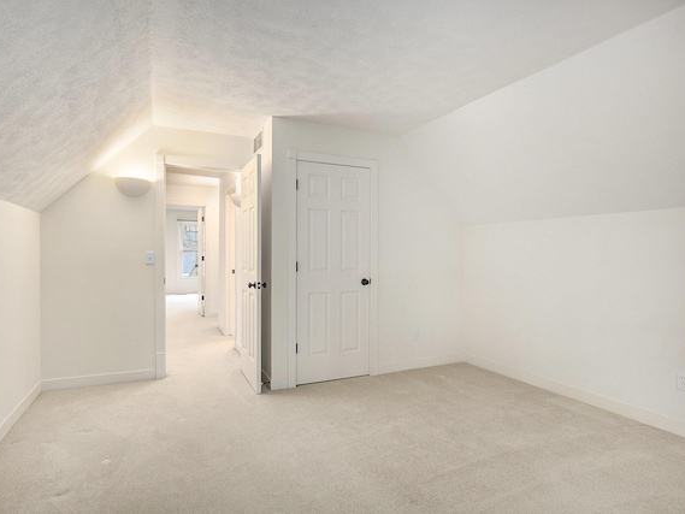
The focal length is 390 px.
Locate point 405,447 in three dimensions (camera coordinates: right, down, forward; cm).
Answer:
(39, 120, 245)

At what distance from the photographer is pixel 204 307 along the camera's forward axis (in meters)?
7.39

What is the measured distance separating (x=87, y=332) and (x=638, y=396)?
452 cm

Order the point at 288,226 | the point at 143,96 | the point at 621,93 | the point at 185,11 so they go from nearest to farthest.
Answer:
the point at 185,11
the point at 621,93
the point at 143,96
the point at 288,226

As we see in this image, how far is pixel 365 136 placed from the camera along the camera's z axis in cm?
392

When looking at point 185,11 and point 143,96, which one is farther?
point 143,96

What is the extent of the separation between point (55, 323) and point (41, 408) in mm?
738

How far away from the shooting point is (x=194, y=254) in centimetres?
1159

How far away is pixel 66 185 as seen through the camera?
3256 mm

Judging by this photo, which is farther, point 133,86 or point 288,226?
point 288,226

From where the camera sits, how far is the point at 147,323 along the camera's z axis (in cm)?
364

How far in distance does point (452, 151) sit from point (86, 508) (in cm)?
373

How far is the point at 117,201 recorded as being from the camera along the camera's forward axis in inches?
140

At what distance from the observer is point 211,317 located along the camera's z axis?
24.1 ft

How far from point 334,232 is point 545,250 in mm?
1965

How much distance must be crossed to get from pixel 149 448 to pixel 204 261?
5.56 metres

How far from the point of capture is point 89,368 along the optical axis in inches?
135

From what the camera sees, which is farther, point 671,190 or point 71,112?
point 671,190

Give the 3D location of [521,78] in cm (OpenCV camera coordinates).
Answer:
(126, -126, 278)

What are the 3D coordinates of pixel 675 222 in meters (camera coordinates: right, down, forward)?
(2.30, -0.24, 2.75)

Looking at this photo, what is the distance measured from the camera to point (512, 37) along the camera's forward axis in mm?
2229

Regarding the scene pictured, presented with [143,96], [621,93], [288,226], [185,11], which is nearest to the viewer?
[185,11]

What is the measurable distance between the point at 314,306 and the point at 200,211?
539cm
